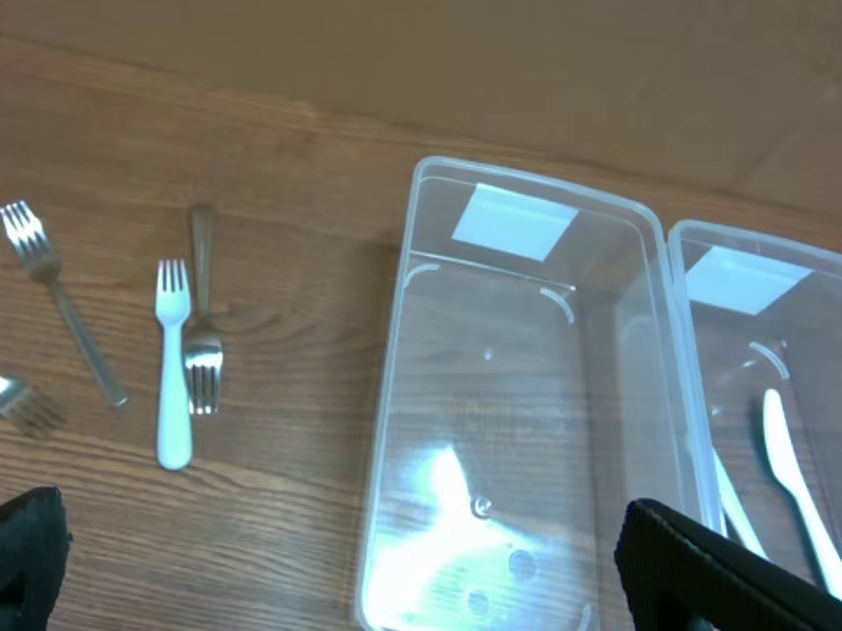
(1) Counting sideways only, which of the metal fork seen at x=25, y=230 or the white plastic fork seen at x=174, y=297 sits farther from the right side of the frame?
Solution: the metal fork
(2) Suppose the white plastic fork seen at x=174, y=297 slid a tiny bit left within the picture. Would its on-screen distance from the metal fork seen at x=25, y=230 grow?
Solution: no
